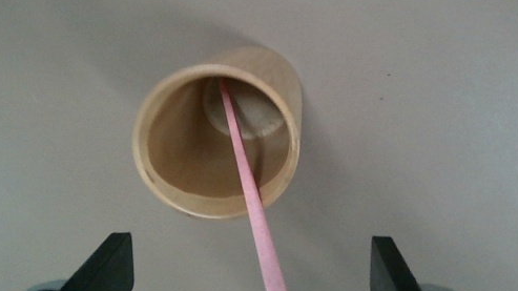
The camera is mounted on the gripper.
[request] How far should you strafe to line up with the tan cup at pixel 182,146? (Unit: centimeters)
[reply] Should be 5.0 centimeters to the left.
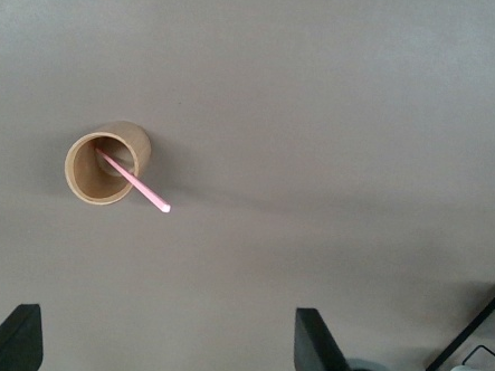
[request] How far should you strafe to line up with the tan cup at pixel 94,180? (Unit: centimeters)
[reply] Should be 11.8 centimeters to the left.
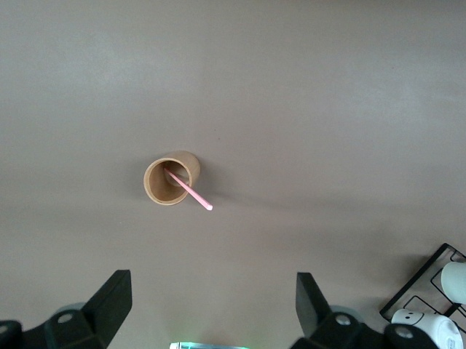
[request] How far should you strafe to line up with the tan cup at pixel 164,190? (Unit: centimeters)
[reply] Should be 11.9 centimeters to the left.
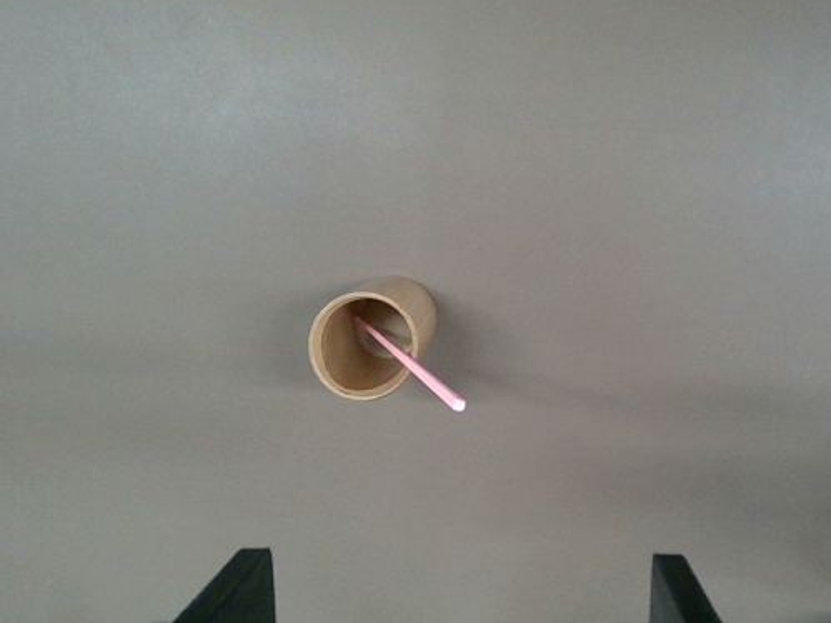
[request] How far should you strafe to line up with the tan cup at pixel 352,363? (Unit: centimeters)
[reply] Should be 11.8 centimeters to the left.
